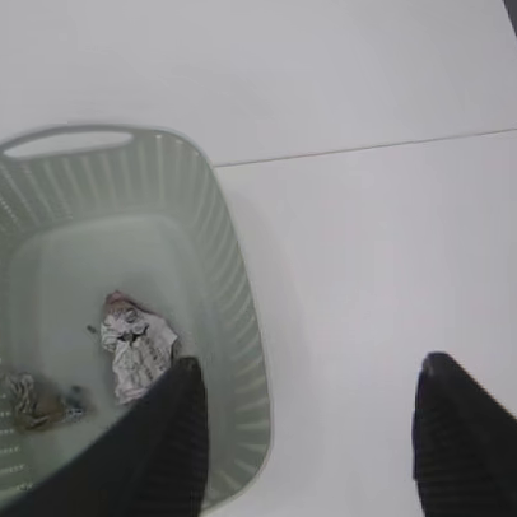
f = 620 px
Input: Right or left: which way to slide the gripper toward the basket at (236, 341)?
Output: Looks like left.
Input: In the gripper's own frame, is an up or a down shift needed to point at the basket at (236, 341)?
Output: You'd move down.
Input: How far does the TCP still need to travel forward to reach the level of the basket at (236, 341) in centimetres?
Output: Looks like 22.2 centimetres.
